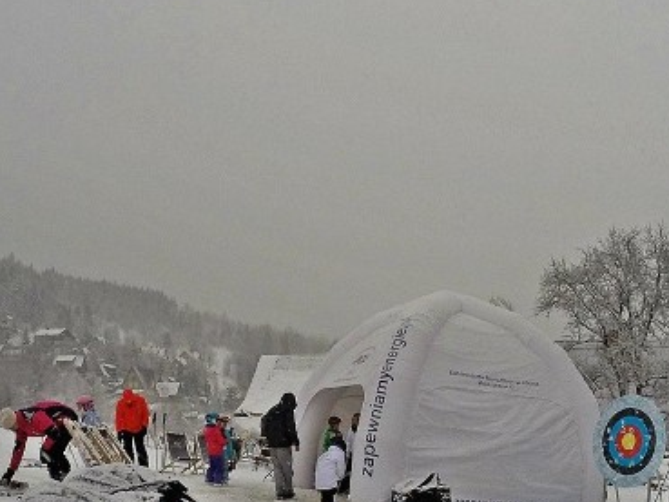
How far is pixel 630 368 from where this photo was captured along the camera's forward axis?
1209 inches

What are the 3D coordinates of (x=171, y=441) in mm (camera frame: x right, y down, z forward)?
(-4348, 5155, 21298)

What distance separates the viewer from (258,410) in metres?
48.4

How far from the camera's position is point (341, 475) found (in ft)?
39.7

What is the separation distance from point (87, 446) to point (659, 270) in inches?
1036

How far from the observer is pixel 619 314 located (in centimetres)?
3225

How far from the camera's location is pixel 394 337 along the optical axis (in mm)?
12467

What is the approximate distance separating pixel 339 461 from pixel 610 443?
451 cm

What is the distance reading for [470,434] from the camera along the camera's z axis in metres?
12.3

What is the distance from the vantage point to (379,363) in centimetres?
1233

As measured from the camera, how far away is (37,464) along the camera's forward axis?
15148mm

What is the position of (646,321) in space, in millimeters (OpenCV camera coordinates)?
(12708, 2932, 31960)

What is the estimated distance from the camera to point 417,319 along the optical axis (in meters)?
12.4

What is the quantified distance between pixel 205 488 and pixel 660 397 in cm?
2312

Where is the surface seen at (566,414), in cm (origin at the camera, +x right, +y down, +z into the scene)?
(382, 270, 1282)
